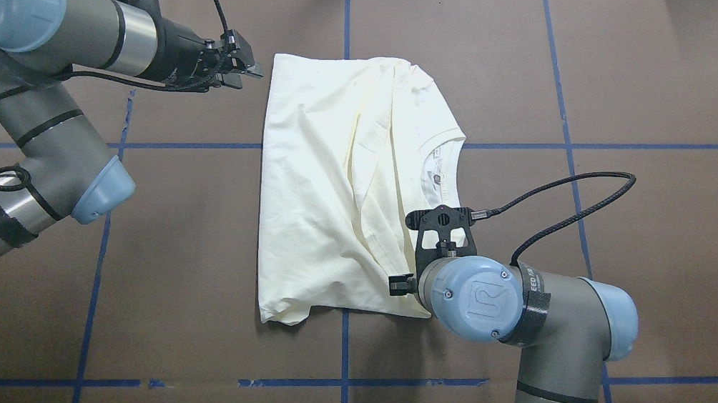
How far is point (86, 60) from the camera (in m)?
0.508
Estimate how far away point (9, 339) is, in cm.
77.3
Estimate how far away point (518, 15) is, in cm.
101.0
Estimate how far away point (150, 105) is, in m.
0.926
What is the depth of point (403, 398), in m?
0.747
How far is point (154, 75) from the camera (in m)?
0.576
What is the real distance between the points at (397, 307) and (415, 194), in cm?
19.4
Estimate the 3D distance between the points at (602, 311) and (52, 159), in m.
0.574
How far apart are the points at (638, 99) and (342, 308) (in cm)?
67.5
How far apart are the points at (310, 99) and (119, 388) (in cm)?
55.8
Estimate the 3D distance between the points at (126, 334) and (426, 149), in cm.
57.9
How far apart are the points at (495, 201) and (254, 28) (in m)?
0.574
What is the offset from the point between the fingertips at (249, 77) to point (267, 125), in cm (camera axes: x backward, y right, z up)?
-16.8, -0.5, -4.3
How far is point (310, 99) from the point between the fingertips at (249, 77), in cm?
18.2
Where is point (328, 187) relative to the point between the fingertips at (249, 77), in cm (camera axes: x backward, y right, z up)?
-12.5, 10.7, -15.6
